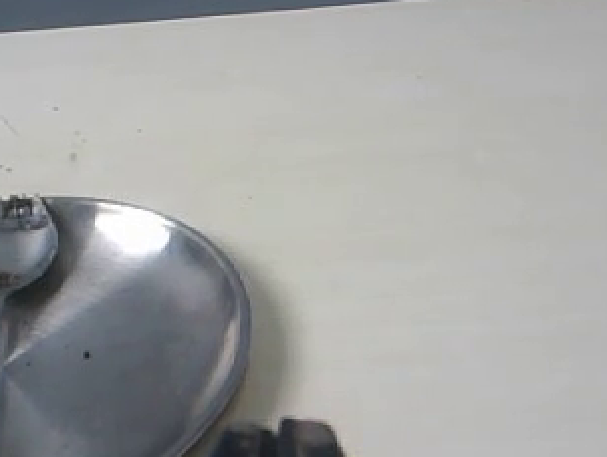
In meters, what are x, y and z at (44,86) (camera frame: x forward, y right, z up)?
(0.598, -0.159, 0.087)

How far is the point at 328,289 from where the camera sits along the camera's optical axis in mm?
426

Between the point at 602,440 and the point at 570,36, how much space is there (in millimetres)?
341

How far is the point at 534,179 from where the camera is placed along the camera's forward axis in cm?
49.1

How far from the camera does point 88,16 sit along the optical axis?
38.85 inches

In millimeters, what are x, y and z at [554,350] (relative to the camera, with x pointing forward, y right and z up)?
(389, 99, -48)

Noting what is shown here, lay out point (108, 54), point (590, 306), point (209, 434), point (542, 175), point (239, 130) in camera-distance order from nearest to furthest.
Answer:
point (209, 434)
point (590, 306)
point (542, 175)
point (239, 130)
point (108, 54)

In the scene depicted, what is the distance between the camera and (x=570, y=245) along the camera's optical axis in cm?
44.6

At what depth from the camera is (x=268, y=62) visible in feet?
2.013

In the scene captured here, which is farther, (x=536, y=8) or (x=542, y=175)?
(x=536, y=8)

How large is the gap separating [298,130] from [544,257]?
16.5cm

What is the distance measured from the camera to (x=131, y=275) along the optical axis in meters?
0.429

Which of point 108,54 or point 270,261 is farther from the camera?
point 108,54

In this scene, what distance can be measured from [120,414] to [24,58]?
340 mm

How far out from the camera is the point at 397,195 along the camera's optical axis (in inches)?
19.07

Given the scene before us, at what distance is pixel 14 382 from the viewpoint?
0.383 meters

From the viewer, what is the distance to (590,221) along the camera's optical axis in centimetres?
45.9

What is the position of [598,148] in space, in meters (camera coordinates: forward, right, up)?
(0.513, 0.153, 0.042)

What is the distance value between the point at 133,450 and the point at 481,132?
275mm

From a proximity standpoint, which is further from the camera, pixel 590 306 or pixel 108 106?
pixel 108 106

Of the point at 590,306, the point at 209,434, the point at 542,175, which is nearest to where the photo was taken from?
the point at 209,434

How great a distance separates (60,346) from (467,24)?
0.369 metres

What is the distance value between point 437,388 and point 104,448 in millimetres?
126
